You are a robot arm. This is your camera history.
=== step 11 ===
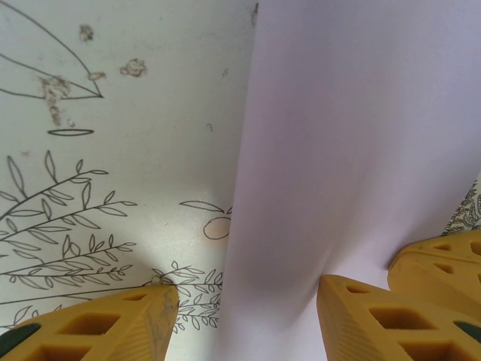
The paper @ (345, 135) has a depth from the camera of 7.6 centimeters.
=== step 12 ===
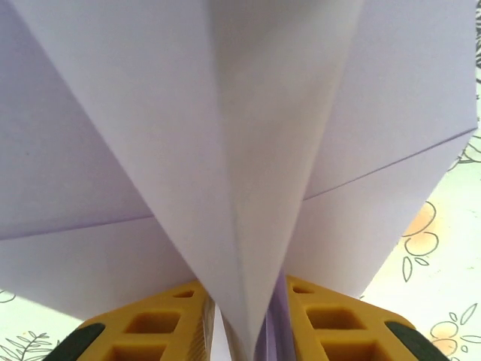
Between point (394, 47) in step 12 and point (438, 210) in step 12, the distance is 4.7 centimeters.
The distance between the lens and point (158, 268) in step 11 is 8.3 centimeters.
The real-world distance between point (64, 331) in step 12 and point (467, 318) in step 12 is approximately 14.0 centimeters.
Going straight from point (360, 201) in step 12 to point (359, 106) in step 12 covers 2.6 centimeters.
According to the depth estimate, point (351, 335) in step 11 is 6.7 centimeters from the camera.
